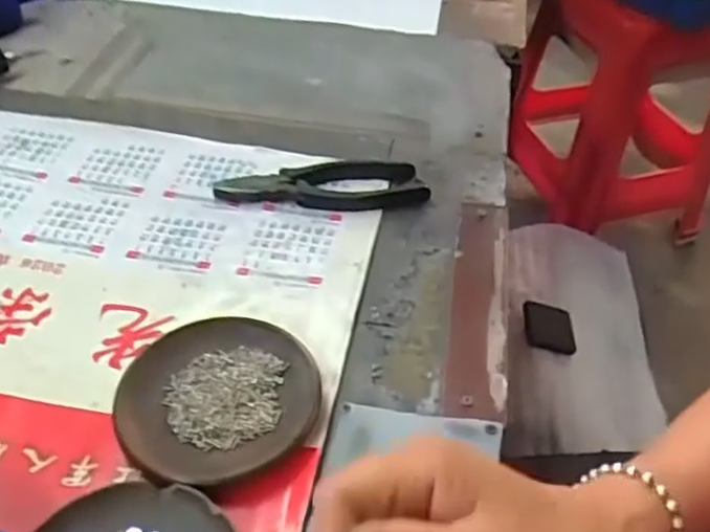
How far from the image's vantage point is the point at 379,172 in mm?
572

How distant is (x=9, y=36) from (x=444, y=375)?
0.609 meters

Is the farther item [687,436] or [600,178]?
[600,178]

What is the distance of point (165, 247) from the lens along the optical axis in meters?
0.516

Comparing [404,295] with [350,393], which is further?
[404,295]

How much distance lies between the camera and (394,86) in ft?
2.333

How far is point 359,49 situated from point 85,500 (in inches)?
21.89

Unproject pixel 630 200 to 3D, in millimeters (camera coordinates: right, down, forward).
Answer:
(543, -129, 1377)

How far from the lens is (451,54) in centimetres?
75.0

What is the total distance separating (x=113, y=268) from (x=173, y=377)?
121mm

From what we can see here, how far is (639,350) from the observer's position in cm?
120.6

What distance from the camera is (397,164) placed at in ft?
1.874

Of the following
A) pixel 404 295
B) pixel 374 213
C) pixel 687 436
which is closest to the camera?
pixel 687 436

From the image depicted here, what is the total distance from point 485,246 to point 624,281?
88.7 cm

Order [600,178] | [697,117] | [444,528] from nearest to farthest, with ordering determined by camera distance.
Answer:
[444,528] → [600,178] → [697,117]

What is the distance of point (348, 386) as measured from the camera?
42.6 centimetres

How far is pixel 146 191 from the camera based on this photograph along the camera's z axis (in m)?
0.567

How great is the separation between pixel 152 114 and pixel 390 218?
0.251 m

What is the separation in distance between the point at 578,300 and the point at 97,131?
89.1 cm

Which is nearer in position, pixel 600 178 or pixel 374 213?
pixel 374 213

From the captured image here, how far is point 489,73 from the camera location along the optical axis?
2.374 ft

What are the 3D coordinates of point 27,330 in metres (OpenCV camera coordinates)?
(-0.214, 0.042, 0.457)

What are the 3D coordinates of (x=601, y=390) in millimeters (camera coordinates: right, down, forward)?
(418, 210, 1185)
